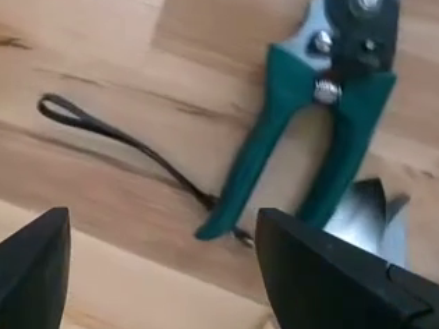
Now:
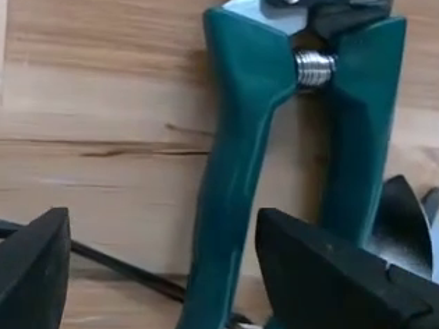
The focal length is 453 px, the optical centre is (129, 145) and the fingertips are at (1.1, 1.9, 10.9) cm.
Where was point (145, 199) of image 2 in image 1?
[209, 145]
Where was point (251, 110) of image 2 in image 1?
[278, 109]
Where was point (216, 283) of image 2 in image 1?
[231, 206]
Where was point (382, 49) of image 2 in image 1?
[374, 92]
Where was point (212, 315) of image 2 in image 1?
[224, 221]
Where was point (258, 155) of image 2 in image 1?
[276, 133]
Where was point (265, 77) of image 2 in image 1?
[292, 91]
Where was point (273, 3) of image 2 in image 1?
[312, 49]
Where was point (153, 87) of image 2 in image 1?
[230, 80]
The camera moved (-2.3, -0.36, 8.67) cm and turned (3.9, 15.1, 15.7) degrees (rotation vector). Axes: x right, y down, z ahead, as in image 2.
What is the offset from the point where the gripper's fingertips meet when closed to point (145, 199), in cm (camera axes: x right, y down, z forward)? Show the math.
Match in image 1: (209, 145)
Lens distortion: small
Without the rotation = (209, 145) rotated by (-3.9, -15.1, -15.7) degrees = (91, 170)
Parallax in x = 91 - 145 = -54 px
Pixels from centre = 91 - 129 = -38 px
Depth = (focal length × move right - pixels from centre × move ahead) / parallax = (453 × (-2.3) - (-38) × 8.67) / (-54) = (-1041.9 - (-329.46)) / (-54) = -712.44 / (-54) = 13.2 cm
Right of the camera = (x - centre x) × depth / focal length = (145 - 129) × 13.2 / 453 = 0.5 cm
Down from the camera = (y - centre y) × depth / focal length = (199 - 145) × 13.2 / 453 = 1.6 cm
Offset = (right, down, depth) - fingertips = (0.5, 1.6, 13.2) - (1.1, 1.9, 10.9) = (-0.6, -0.3, 2.3) cm
Between the fingers? no
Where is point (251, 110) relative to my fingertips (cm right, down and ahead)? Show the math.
Match in image 1: (278, 109)
Lens distortion: small
Without the rotation = (278, 109) rotated by (-3.9, -15.1, -15.7) degrees = (144, 120)
Parallax in x = 144 - 251 = -107 px
Pixels from centre = 144 - 129 = 15 px
Depth = (focal length × move right - pixels from centre × move ahead) / parallax = (453 × (-2.3) - 15 × 8.67) / (-107) = (-1041.9 - 130.05) / (-107) = -1171.95 / (-107) = 11.0 cm
Right of the camera = (x - centre x) × depth / focal length = (251 - 129) × 11.0 / 453 = 3.0 cm
Down from the camera = (y - centre y) × depth / focal length = (110 - 145) × 11.0 / 453 = -0.8 cm
Offset = (right, down, depth) - fingertips = (3.0, -0.8, 11.0) - (1.1, 1.9, 10.9) = (1.9, -2.7, 0.1) cm
Between the fingers? no
